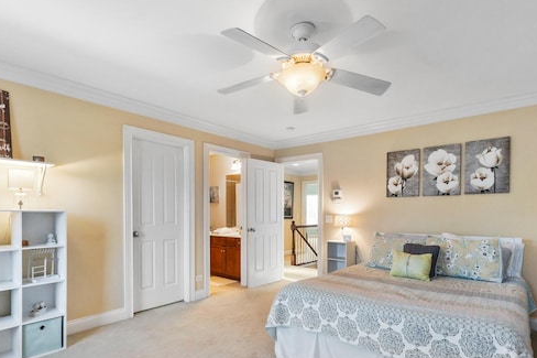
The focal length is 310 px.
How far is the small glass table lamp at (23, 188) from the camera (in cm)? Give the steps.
Edge pixels: (20, 168), (20, 209)
Physical size ~ 35.3 cm
Size in pixels = 209 - 168 = 41 px
Depth = focal length * physical size / size in pixels = 310 * 35.3 / 41 = 266.9 cm
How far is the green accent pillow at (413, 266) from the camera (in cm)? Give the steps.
Edge pixels: (391, 265), (431, 265)
Physical size ~ 38.8 cm
Size in pixels = 431 - 391 = 40 px
Depth = focal length * physical size / size in pixels = 310 * 38.8 / 40 = 300.7 cm
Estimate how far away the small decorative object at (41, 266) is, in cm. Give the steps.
Edge pixels: (34, 249), (34, 281)
Physical size ~ 29.8 cm
Size in pixels = 281 - 249 = 32 px
Depth = focal length * physical size / size in pixels = 310 * 29.8 / 32 = 288.7 cm
